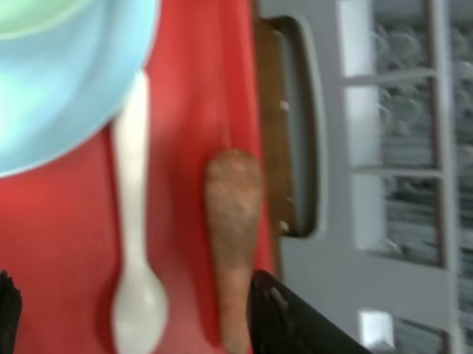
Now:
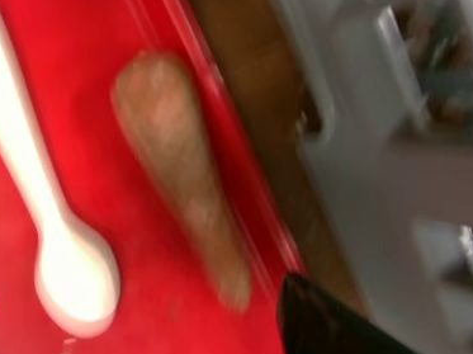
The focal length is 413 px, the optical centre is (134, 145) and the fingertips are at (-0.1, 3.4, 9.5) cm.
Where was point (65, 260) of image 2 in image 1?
[136, 299]
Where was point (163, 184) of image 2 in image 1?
[225, 252]
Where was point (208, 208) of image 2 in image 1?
[247, 276]
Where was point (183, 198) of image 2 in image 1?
[235, 265]
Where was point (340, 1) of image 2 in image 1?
[361, 159]
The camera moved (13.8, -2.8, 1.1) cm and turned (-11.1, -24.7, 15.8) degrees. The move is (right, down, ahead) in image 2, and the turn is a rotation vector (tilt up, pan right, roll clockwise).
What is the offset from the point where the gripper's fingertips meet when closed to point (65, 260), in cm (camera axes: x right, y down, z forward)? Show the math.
In image 1: (136, 299)
Lens distortion: small
Without the rotation = (136, 299) rotated by (11.1, 24.7, -15.8) degrees = (355, 193)
Parallax in x = 355 - 65 = 290 px
Pixels from centre = 355 - 134 = 221 px
Depth = (focal length · move right - pixels from centre · move ahead) / parallax = (413 · 13.8 - 221 · 1.1) / 290 = (5699.4 - 243.1) / 290 = 5456.3 / 290 = 18.8 cm
Right of the camera = (x - centre x) · depth / focal length = (65 - 134) · 18.8 / 413 = -3.1 cm
Down from the camera = (y - centre y) · depth / focal length = (260 - 145) · 18.8 / 413 = 5.2 cm
Offset = (right, down, depth) - fingertips = (-3.1, 5.2, 18.8) - (-0.1, 3.4, 9.5) = (-3.0, 1.8, 9.3) cm
Is that point where the fingertips would close? no
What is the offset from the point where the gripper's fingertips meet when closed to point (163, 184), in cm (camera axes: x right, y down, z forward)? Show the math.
In image 1: (225, 252)
Lens distortion: small
Without the rotation = (225, 252) rotated by (11.1, 24.7, -15.8) degrees = (461, 122)
Parallax in x = 461 - 163 = 298 px
Pixels from centre = 461 - 134 = 327 px
Depth = (focal length · move right - pixels from centre · move ahead) / parallax = (413 · 13.8 - 327 · 1.1) / 298 = (5699.4 - 359.7) / 298 = 5339.7 / 298 = 17.9 cm
Right of the camera = (x - centre x) · depth / focal length = (163 - 134) · 17.9 / 413 = 1.3 cm
Down from the camera = (y - centre y) · depth / focal length = (184 - 145) · 17.9 / 413 = 1.7 cm
Offset = (right, down, depth) - fingertips = (1.3, 1.7, 17.9) - (-0.1, 3.4, 9.5) = (1.4, -1.7, 8.4) cm
Is that point where the fingertips would close? no
